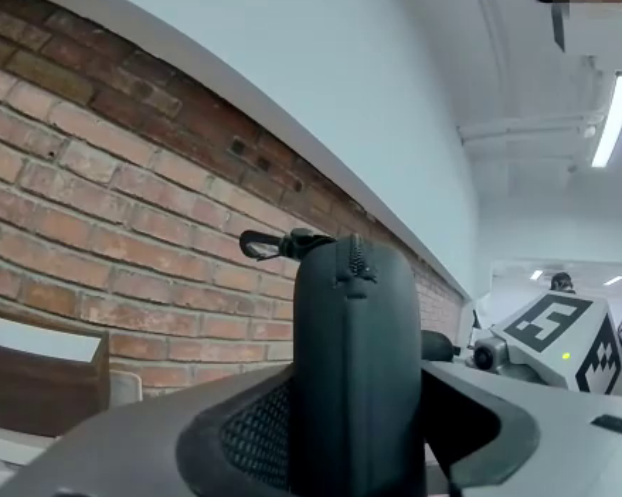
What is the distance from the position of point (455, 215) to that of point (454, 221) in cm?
9.3

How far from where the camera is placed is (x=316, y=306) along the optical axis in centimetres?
8.8

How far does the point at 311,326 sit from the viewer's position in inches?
3.46

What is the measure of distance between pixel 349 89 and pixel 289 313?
25.96 inches

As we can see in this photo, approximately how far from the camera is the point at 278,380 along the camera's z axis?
86 mm

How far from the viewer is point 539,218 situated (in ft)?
6.358

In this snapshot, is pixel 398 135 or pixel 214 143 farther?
pixel 398 135

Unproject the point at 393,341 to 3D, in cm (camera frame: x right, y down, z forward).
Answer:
(3.2, 3.8, 7.8)

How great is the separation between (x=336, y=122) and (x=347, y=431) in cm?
59.3

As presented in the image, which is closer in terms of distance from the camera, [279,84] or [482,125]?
[279,84]

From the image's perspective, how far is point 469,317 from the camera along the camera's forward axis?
86.86 inches

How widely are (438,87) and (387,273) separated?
186.3 cm

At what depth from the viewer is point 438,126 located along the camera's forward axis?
1.134 metres

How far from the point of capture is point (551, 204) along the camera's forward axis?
180.4cm

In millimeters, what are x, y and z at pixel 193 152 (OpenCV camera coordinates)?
(-255, -204, 429)

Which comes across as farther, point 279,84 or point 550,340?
point 279,84

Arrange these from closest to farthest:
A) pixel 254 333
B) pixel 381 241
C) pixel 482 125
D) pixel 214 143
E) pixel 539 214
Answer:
1. pixel 214 143
2. pixel 254 333
3. pixel 381 241
4. pixel 482 125
5. pixel 539 214

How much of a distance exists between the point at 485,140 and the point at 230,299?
2.546 meters

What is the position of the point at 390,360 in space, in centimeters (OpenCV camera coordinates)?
(3.1, 4.5, 7.5)

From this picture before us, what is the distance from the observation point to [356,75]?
0.556 metres

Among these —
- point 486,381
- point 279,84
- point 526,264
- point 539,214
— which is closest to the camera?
point 486,381

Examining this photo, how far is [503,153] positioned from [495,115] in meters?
0.589

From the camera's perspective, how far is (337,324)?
82mm
